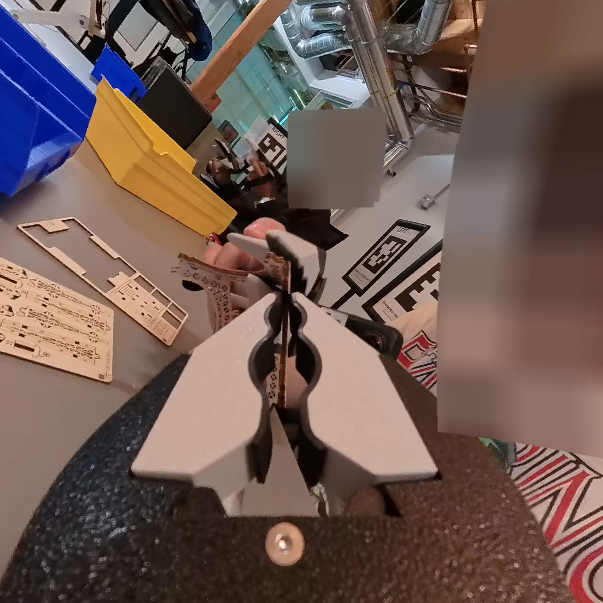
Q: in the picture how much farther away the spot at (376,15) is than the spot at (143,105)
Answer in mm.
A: 2260 millimetres.
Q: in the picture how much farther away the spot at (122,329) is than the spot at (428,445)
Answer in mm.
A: 216 millimetres.
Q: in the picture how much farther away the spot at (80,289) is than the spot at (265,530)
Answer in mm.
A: 231 millimetres.
